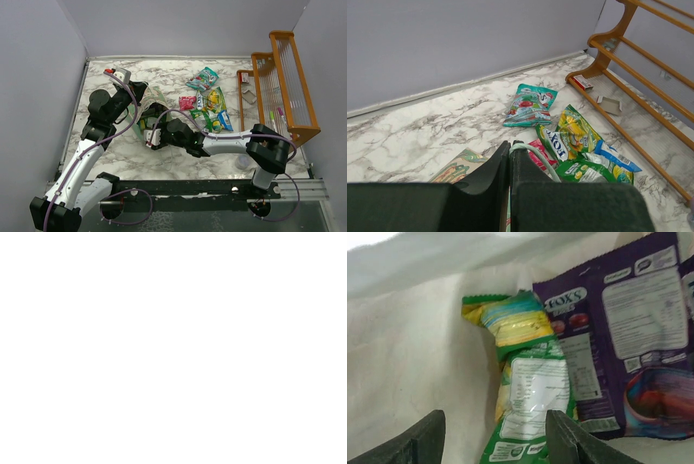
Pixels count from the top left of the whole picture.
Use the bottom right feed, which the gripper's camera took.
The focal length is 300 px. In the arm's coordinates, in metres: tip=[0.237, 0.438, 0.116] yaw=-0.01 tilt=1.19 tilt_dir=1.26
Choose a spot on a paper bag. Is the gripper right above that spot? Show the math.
Paper bag: at (378, 369)
Spot straight below the gripper: (421, 425)
Offset right in the picture ≈ -0.033 m
Offset up in the picture ≈ 0.037 m
Picture right, in the arm's axes = (cos(yaw), sin(yaw)) = (cos(-0.01), sin(-0.01)) = (1.000, -0.010)
Picture up, in the arm's axes = (-sin(yaw), cos(yaw)) = (0.010, 1.000)
Move = offset right × picture right + offset up × picture up = -0.033 × (1.000, -0.010) + 0.037 × (0.010, 1.000) = (-0.033, 0.037) m
Target = tip + move = (0.237, 0.438) + (-0.033, 0.037) = (0.204, 0.475) m
Distance to move = √((-0.033)² + 0.037²) = 0.050 m
Lined up (within 0.02 m)? 0.050 ≥ 0.02, so no
